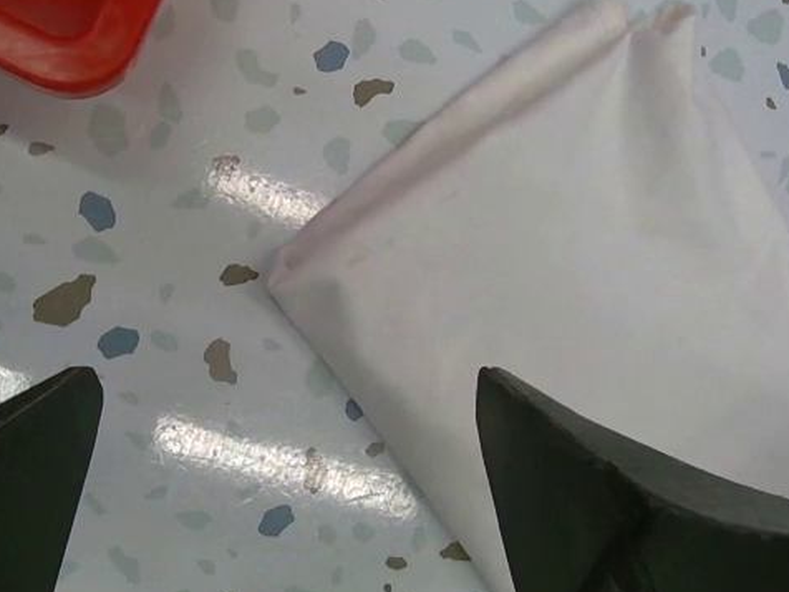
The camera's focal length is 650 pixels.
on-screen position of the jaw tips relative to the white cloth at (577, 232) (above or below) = below
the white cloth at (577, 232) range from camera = 28.0 cm
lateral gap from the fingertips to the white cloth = 12.1 cm right
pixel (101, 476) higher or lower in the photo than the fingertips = lower
